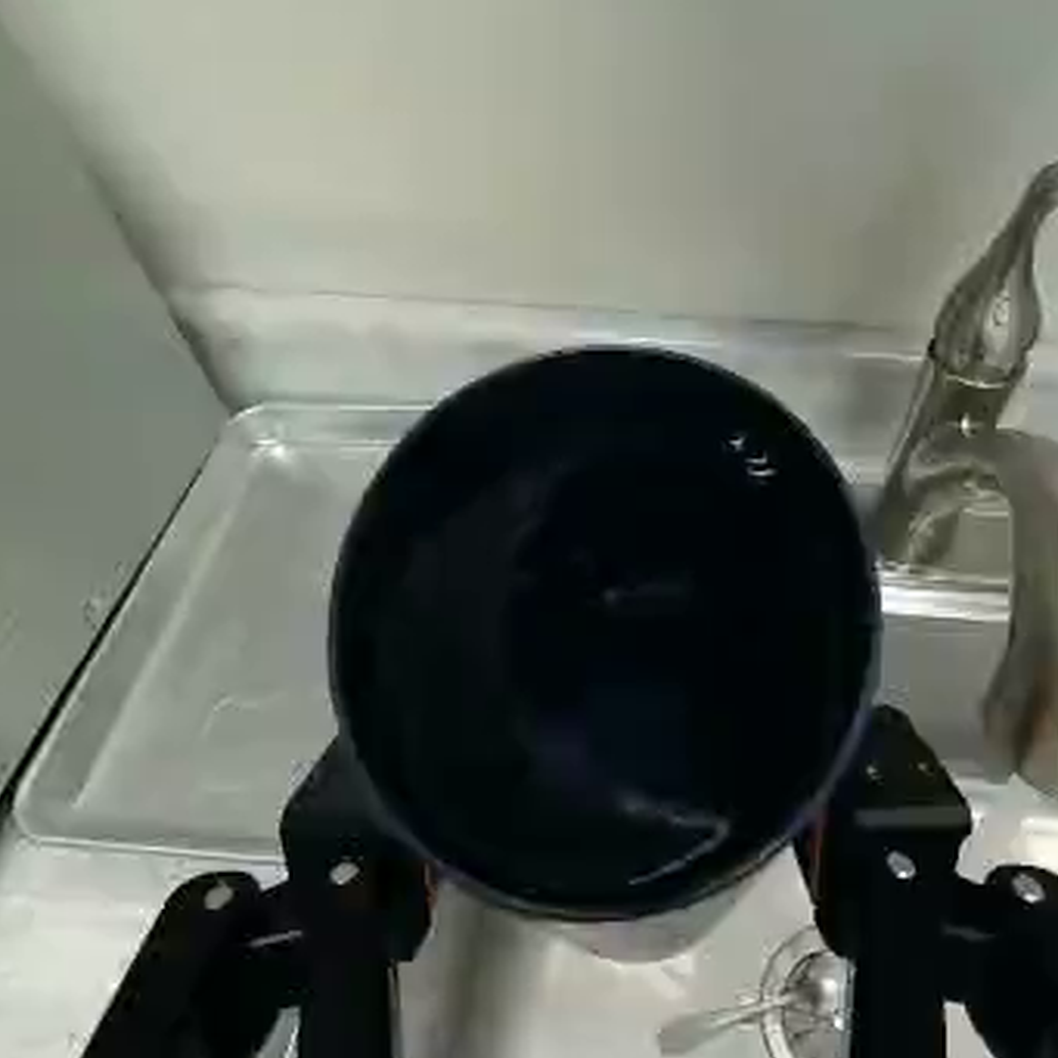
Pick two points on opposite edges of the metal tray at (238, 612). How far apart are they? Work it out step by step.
Actual size: about 31.3 cm
Edge pixels: (138, 848), (326, 408)
Size in pixels = sqrt((326 - 138)^2 + (848 - 408)^2) = 478 px
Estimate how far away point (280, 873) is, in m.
0.378
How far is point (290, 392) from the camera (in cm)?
56.1
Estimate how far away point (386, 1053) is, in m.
0.097
